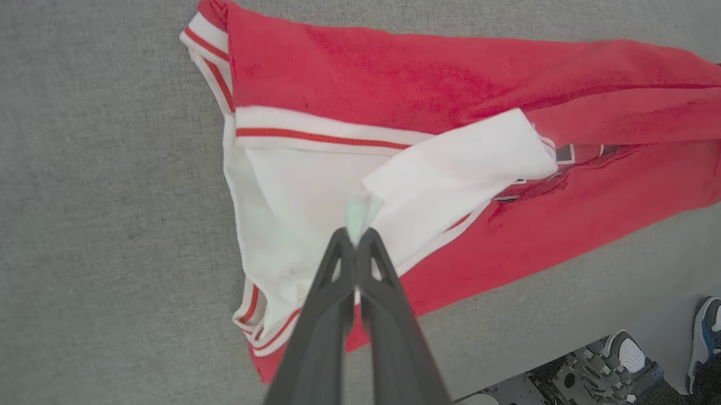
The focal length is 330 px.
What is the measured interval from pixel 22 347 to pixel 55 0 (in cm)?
18.2

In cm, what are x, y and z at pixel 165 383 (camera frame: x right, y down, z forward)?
(-11.1, 10.3, 19.1)

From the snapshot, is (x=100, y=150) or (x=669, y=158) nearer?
(x=100, y=150)

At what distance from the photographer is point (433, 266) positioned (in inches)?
8.76

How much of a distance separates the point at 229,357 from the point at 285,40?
18.2cm

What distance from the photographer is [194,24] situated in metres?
0.164

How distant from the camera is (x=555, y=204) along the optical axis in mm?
235

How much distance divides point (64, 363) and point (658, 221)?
437mm

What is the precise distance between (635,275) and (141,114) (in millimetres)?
388

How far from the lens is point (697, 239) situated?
305mm

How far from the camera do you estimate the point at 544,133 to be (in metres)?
0.210

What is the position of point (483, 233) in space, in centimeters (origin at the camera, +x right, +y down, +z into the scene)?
(8.3, 2.1, 22.4)

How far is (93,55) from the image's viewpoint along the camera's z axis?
16.6 cm

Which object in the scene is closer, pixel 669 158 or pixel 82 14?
pixel 82 14

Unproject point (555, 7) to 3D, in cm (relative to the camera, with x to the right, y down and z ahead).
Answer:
(14.5, -14.5, 23.4)

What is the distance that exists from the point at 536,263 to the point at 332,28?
213 millimetres

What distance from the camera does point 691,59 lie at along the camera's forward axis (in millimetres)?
252

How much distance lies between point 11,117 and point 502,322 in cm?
32.5

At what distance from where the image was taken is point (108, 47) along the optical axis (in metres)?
0.168

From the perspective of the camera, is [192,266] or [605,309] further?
[605,309]

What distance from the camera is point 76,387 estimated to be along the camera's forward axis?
17.7 cm
